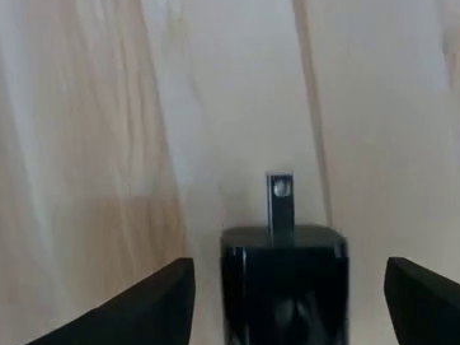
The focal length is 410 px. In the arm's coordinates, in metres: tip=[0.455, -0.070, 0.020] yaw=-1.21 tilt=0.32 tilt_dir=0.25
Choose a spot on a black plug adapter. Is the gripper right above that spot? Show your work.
Black plug adapter: pixel (282, 308)
Going straight down, the gripper lands at: (294, 277)
Gap right in the picture ≈ -0.004 m
Gap up in the picture ≈ -0.005 m
Picture right, in the arm's axes = (cos(yaw), sin(yaw)) = (cos(-1.21), sin(-1.21)) = (0.353, -0.936)
Picture up, in the arm's axes = (-sin(yaw), cos(yaw)) = (0.936, 0.353)
Move = gap right · picture right + gap up · picture up = -0.004 · (0.353, -0.936) + (-0.005) · (0.936, 0.353) = (-0.006, 0.002) m
Goal = tip + move = (0.455, -0.070) + (-0.006, 0.002) = (0.449, -0.068) m
Length of the move = √((-0.006)² + 0.002²) = 0.006 m
Lined up (within 0.02 m)? 0.006 < 0.02, so yes
